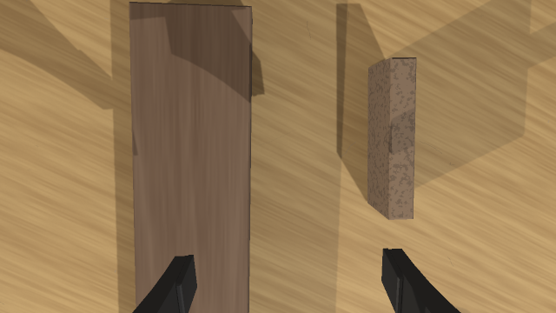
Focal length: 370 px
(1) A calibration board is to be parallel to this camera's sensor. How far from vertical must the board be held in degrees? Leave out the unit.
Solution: 83
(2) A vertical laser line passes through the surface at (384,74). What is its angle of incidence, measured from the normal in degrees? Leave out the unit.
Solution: 90
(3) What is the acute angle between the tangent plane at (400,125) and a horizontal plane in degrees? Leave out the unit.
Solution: 0
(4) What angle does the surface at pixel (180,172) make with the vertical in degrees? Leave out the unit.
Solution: 90
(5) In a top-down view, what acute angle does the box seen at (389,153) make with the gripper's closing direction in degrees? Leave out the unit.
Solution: 89
